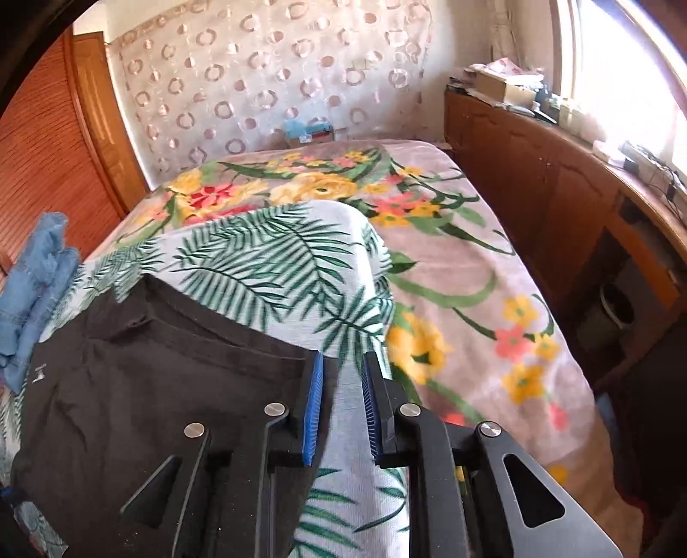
Check if the spot at pixel x=548, y=346 is closer to camera than the spot at pixel x=352, y=148. Answer: Yes
distance from camera to the spot at pixel x=509, y=271? Answer: 20.9 in
What's the range from the camera to the spot at pixel x=378, y=341? Answer: 6.3 in
The spot at pixel x=471, y=248 is how far from the camera? Answer: 23.0 in
how far the spot at pixel x=352, y=148 from the spot at pixel x=471, y=248 Answer: 31.5 in
Would you say the spot at pixel x=161, y=174 sits under 200 in away from the camera? Answer: Yes
Tell me how far into the scene the spot at pixel x=161, y=104 sits, measured from the camera. Answer: 49.8 in
